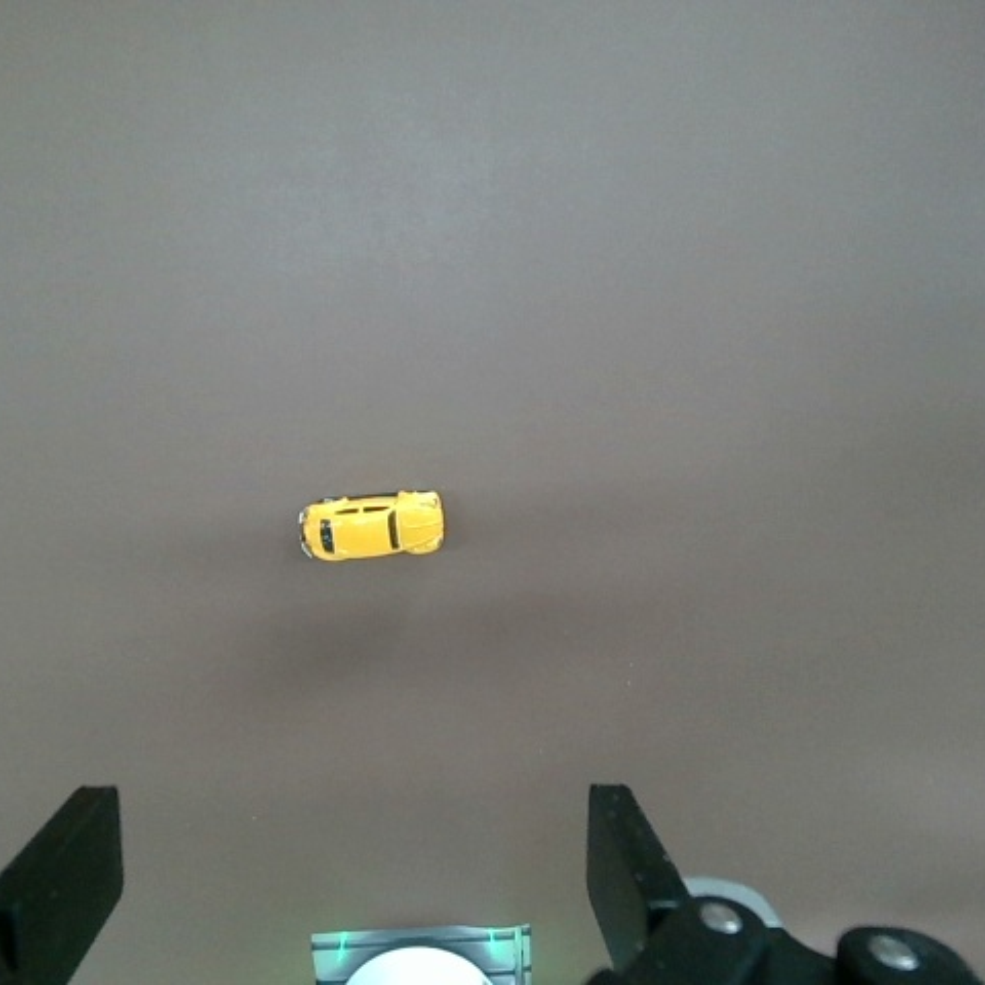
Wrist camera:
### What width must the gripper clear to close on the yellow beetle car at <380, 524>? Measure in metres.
About 0.05m across.

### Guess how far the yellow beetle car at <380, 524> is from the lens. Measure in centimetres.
It's roughly 59cm from the lens.

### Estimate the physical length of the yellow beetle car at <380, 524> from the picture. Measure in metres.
0.11m.

